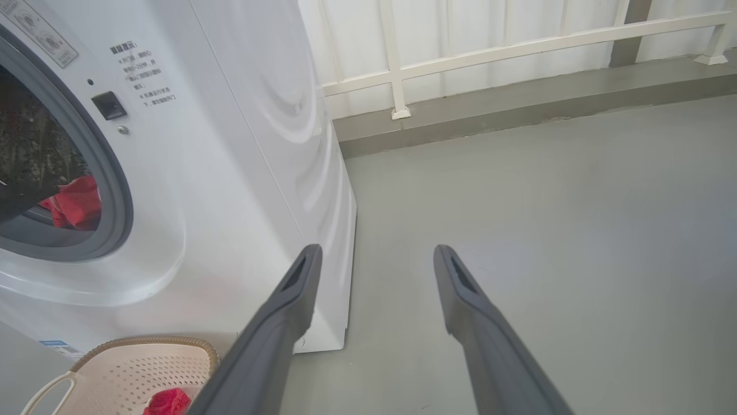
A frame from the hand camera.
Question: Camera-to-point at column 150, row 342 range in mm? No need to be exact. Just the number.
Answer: 414

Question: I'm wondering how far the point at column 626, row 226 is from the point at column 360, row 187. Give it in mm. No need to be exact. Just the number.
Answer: 613

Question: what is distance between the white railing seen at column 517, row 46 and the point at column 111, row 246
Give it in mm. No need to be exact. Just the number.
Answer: 1068

